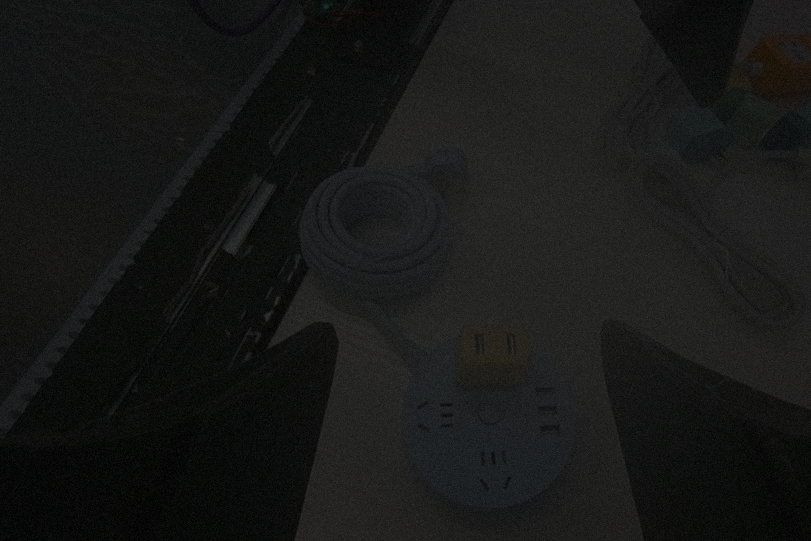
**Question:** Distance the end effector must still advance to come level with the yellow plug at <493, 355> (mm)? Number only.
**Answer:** 56

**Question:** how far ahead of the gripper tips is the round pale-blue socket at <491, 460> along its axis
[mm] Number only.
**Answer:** 16

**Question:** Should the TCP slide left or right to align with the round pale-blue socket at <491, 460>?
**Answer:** right

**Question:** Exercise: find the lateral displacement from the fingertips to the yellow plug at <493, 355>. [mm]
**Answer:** 14 to the right

